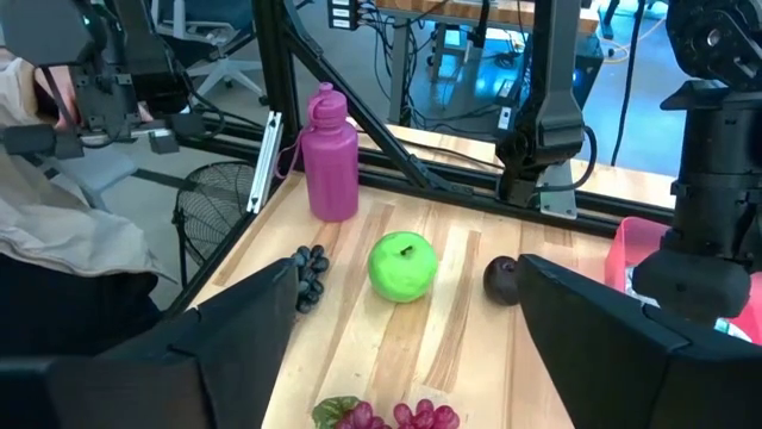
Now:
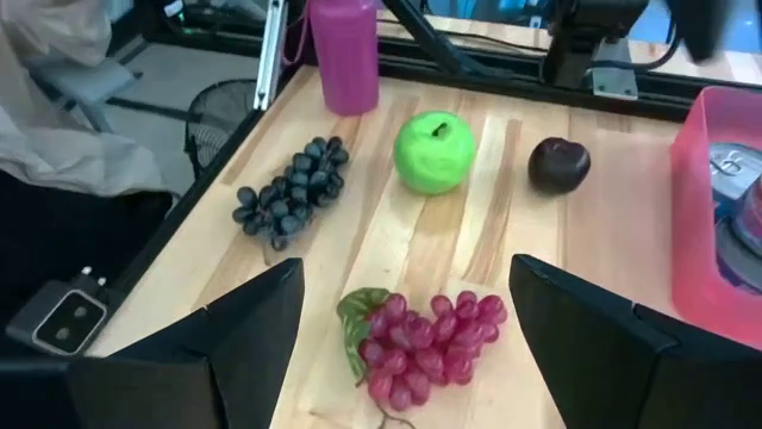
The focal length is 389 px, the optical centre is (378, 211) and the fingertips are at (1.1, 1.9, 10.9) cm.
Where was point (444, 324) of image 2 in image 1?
out of view
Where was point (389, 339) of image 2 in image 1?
out of view
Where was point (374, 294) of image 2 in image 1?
[345, 401]
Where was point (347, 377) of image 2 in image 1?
out of view
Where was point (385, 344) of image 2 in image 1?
out of view
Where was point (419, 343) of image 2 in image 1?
out of view
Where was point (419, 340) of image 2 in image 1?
out of view
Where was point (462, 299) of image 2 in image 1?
[420, 408]
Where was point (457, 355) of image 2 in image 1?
out of view
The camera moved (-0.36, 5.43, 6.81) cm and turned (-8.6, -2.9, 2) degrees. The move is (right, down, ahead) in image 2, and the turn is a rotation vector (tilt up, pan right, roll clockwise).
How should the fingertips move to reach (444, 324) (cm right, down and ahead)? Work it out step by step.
Match in image 1: out of view, so can't triangulate
Depth ≈ 27.5 cm
Right of the camera = (x − centre x) × depth / focal length = (444 − 378) × 27.5 / 389 = 4.7 cm
Down from the camera = (y − centre y) × depth / focal length = (324 − 211) × 27.5 / 389 = 8.0 cm
Offset = (right, down, depth) − fingertips = (4.7, 8.0, 27.5) − (1.1, 1.9, 10.9) = (3.6, 6.1, 16.6) cm
Is that point where the fingertips would close? no
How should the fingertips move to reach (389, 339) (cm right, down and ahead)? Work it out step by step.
Match in image 1: out of view, so can't triangulate
Depth ≈ 28.1 cm
Right of the camera = (x − centre x) × depth / focal length = (389 − 378) × 28.1 / 389 = 0.8 cm
Down from the camera = (y − centre y) × depth / focal length = (339 − 211) × 28.1 / 389 = 9.2 cm
Offset = (right, down, depth) − fingertips = (0.8, 9.2, 28.1) − (1.1, 1.9, 10.9) = (-0.3, 7.3, 17.2) cm
Is that point where the fingertips would close? no
